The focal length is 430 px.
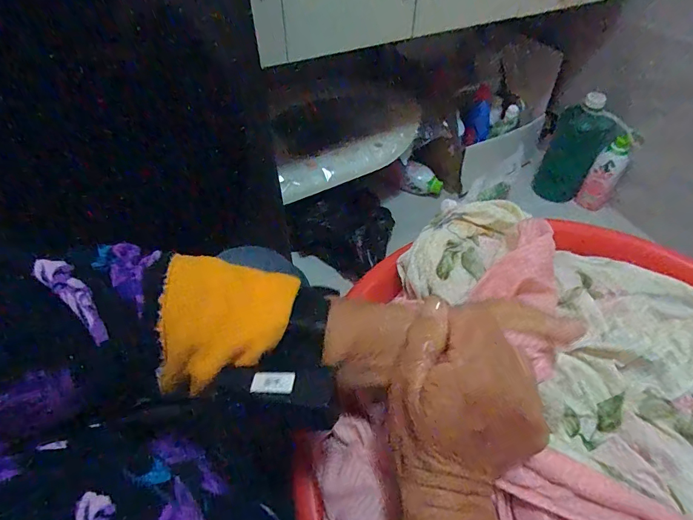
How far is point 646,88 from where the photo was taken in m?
0.952

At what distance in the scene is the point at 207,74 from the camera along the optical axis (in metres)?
0.564

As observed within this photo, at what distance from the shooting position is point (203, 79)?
1.886 ft

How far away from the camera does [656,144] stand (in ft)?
3.232

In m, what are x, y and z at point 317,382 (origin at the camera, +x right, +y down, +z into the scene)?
(-0.019, 0.079, 0.279)

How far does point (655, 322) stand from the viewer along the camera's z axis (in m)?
0.369

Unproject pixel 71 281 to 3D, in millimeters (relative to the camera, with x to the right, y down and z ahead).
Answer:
(-141, 11, 221)

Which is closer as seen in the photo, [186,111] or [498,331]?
[498,331]

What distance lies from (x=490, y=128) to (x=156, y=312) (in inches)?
38.62

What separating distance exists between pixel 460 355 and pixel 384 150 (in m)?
0.782

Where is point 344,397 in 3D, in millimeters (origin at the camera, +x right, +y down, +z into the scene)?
(-1, 90, 284)

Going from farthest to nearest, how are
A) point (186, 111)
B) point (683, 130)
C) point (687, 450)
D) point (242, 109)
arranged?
1. point (683, 130)
2. point (242, 109)
3. point (186, 111)
4. point (687, 450)

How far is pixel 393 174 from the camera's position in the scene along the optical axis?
40.43 inches

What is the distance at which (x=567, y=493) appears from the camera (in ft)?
0.822

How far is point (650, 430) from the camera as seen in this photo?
0.329 m

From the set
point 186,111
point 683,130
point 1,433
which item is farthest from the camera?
point 683,130

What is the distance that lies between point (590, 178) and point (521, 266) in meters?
0.874

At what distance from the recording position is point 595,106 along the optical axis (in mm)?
947

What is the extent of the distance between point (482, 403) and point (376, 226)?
2.523ft

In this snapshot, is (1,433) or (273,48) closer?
(1,433)

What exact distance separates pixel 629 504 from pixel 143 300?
1.008 ft

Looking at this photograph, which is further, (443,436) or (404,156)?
(404,156)

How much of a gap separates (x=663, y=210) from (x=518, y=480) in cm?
102.3
